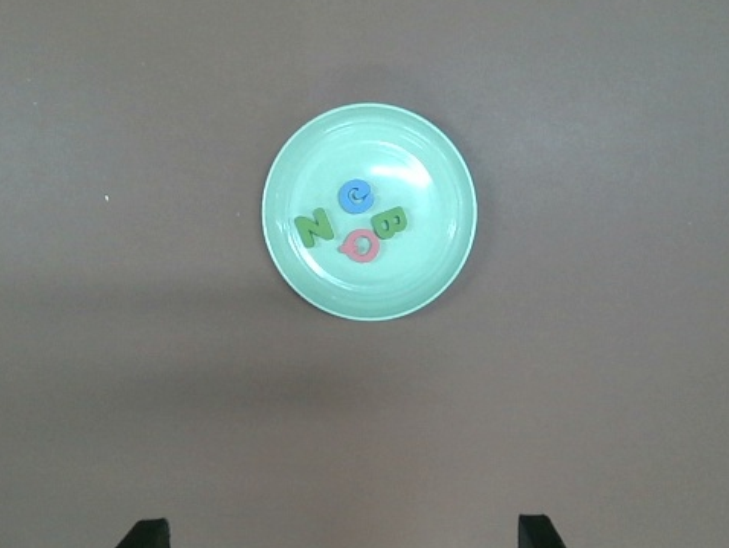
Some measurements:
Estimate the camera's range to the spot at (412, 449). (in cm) The camera is 59.6 centimetres from the spot at (412, 449).
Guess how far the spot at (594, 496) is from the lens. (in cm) I'd estimate 58.8 centimetres.
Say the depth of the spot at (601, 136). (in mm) Approximately 547 millimetres.
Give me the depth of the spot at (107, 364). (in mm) I'd estimate 609 millimetres.
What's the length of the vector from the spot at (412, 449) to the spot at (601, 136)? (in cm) I get 35.5 centimetres.
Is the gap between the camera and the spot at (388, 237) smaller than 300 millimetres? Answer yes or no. no
